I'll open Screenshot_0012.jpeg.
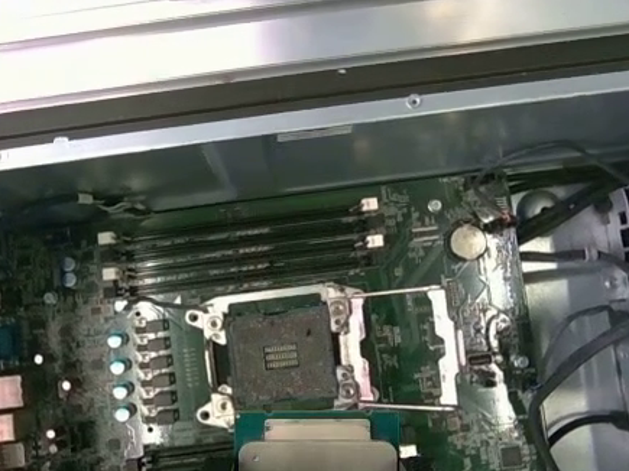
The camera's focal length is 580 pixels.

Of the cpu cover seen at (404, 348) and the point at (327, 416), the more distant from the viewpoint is the cpu cover seen at (404, 348).
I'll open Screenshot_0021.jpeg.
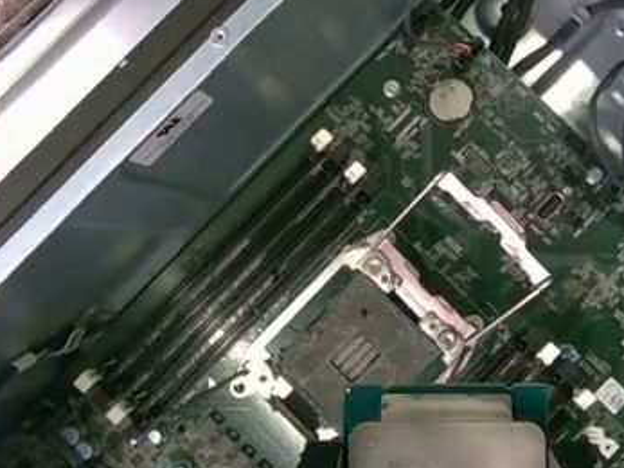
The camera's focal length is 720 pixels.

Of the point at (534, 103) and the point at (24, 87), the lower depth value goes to the point at (534, 103).
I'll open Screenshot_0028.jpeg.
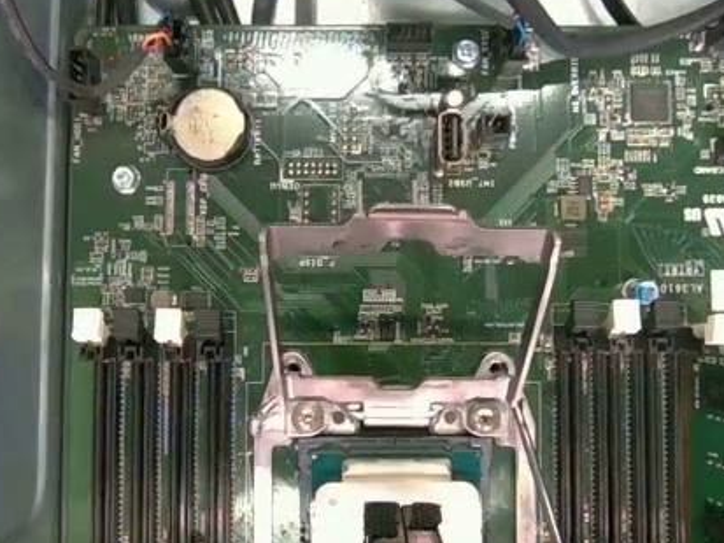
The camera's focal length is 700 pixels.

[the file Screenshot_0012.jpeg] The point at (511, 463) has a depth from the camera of 32.1cm.
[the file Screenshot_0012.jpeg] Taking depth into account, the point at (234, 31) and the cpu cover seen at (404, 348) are 22.5cm apart.
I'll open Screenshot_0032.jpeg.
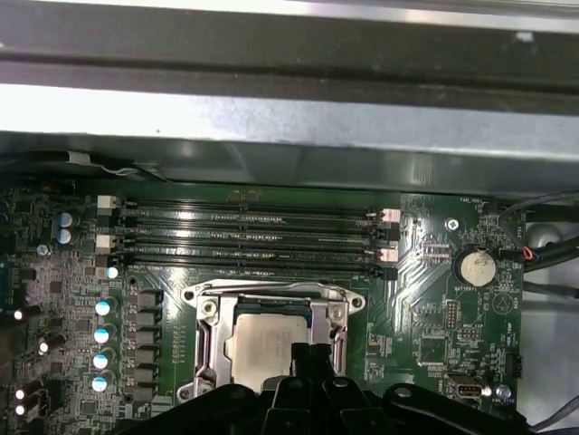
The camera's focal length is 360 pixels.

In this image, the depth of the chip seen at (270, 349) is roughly 19.4cm.
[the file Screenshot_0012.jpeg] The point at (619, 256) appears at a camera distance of 34.7cm.
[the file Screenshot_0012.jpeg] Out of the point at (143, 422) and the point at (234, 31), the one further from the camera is the point at (234, 31).
